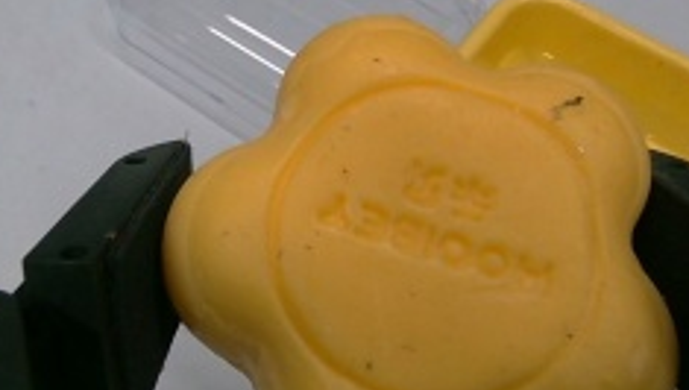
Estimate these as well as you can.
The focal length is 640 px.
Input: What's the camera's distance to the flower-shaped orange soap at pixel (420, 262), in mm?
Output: 62
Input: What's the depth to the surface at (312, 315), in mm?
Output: 60
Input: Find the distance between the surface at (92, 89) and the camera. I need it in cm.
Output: 23.5
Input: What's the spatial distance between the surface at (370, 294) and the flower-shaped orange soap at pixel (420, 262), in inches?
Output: 0.2
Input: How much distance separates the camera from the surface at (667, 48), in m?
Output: 0.203
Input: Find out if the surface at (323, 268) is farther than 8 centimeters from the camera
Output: Nope
